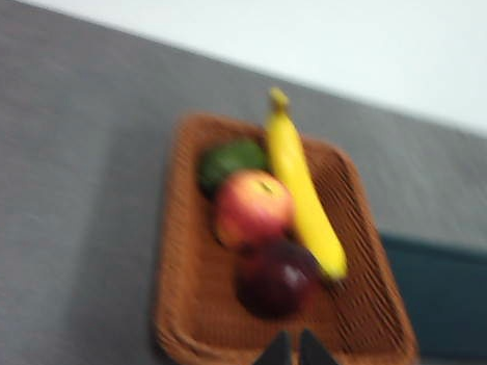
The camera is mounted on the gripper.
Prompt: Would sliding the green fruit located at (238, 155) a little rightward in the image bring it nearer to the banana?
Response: yes

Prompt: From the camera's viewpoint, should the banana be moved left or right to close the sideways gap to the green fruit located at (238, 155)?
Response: left

